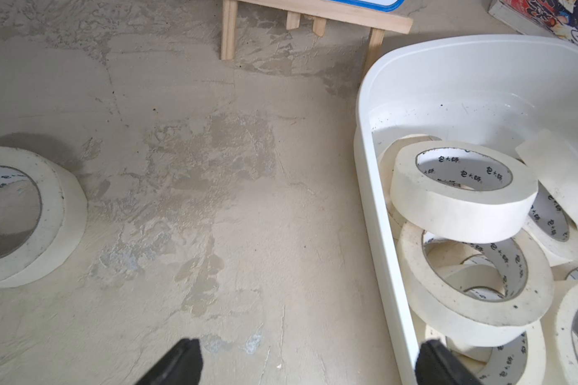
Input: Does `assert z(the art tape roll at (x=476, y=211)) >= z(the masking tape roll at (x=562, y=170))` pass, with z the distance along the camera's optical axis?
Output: no
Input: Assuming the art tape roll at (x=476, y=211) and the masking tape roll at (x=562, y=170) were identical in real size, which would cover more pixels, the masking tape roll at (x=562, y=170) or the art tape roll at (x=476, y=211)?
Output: the art tape roll
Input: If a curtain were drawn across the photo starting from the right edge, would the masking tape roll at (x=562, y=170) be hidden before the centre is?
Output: yes
